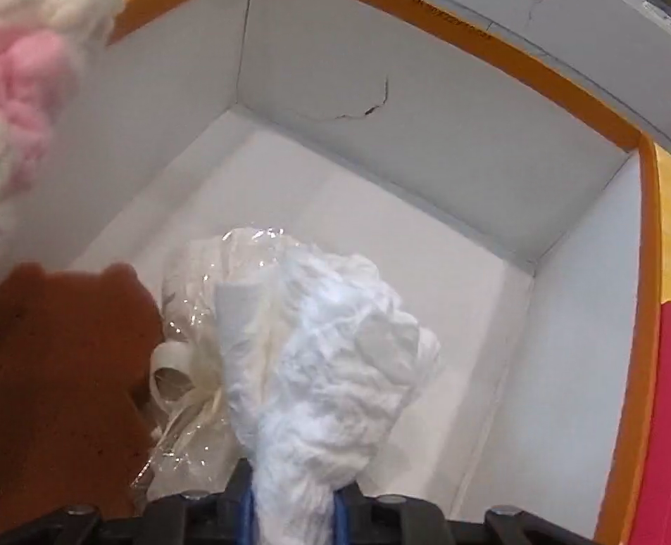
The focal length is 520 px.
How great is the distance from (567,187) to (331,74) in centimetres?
13.0

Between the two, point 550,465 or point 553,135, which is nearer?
point 550,465

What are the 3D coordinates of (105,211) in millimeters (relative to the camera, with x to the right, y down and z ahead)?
(-106, -31, 231)

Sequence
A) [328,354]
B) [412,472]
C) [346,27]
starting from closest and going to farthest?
1. [328,354]
2. [412,472]
3. [346,27]

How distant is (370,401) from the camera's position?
117 millimetres

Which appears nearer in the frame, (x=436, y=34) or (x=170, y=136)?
(x=436, y=34)

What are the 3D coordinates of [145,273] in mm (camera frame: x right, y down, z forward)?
(-85, -1, 227)

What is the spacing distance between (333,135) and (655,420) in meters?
0.22

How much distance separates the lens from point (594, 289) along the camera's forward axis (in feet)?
0.62

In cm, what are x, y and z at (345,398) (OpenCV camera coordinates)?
(0.2, 2.8, 11.5)

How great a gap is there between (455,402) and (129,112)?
0.632 ft

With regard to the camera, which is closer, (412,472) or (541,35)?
(412,472)

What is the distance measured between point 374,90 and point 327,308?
16.6 cm

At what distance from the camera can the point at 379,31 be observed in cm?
23.1

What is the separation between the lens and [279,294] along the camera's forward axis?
0.432 feet

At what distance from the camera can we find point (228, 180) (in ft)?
0.88

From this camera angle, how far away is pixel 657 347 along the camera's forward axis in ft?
0.42

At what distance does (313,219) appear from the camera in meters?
0.27

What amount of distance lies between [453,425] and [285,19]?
8.30 inches

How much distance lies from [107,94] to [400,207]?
0.528ft

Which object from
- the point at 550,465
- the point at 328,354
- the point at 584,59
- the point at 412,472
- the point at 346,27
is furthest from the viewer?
the point at 584,59

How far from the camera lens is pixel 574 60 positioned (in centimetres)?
138.7

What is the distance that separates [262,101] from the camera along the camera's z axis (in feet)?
0.95
